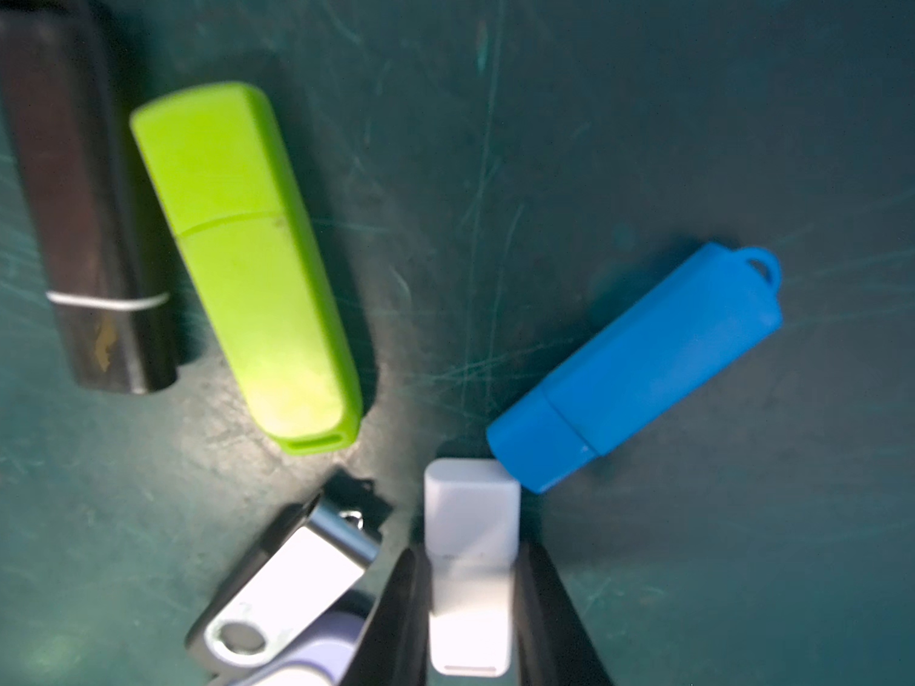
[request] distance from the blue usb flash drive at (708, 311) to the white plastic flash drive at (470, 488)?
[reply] 5.2 cm.
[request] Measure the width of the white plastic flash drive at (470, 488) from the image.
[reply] 1.7 cm.
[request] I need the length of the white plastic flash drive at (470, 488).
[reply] 5.0 cm.
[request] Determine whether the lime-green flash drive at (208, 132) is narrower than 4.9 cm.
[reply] Yes.
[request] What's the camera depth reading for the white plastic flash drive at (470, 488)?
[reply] 8.2 cm.
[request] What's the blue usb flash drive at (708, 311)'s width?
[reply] 1.7 cm.
